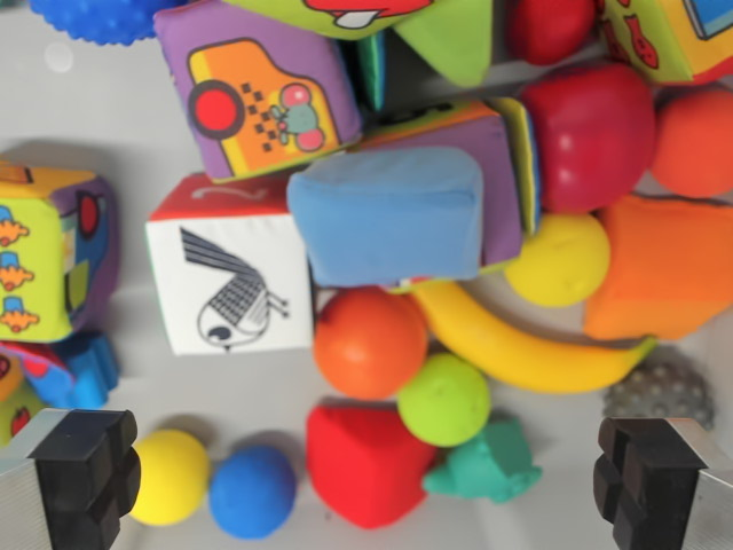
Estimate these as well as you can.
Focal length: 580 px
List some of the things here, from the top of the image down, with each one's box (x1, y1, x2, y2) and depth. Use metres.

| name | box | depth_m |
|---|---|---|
| red toy apple | [507, 0, 596, 65] | 0.302 |
| purple taxi print cube | [155, 0, 361, 183] | 0.262 |
| red toy apple | [521, 63, 655, 213] | 0.291 |
| orange ball | [652, 88, 733, 198] | 0.320 |
| blue fabric block | [287, 148, 483, 286] | 0.219 |
| white bird print cube | [147, 174, 313, 355] | 0.299 |
| yellow ball | [505, 214, 610, 307] | 0.327 |
| yellow toy banana | [412, 282, 656, 393] | 0.374 |
| orange ball | [314, 288, 428, 400] | 0.335 |
| gray spiky ball | [604, 348, 715, 430] | 0.380 |
| lime green ball | [397, 354, 491, 447] | 0.364 |
| red block | [307, 406, 436, 529] | 0.386 |
| teal toy | [423, 421, 542, 503] | 0.383 |
| yellow ball | [131, 430, 211, 526] | 0.387 |
| blue ball | [210, 446, 297, 540] | 0.391 |

